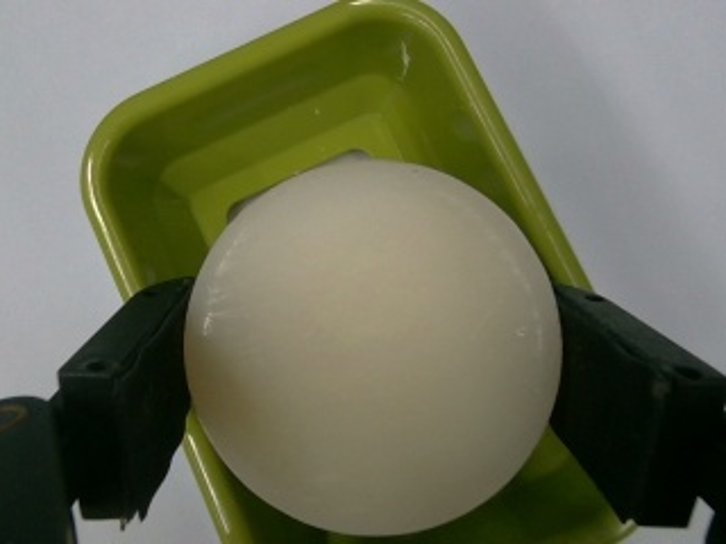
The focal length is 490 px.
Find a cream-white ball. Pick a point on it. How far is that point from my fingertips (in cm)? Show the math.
Where the fingertips would meet: pixel (353, 309), depth ≈ 11.2 cm
Cream-white ball: pixel (373, 350), depth ≈ 7.4 cm
Forward = object depth - fingertip depth = 7.4 - 11.2 = -3.8 cm
Right of the fingertips ≈ 0.0 cm
Down from the fingertips ≈ 0.3 cm
Total distance = sqrt(forward^2 + right^2 + down^2) = sqrt((-3.8)^2 + 0.0^2 + 0.3^2) = 3.8 cm
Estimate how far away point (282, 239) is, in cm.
7.7
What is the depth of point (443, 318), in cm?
7.4
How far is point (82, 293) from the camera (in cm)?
14.0
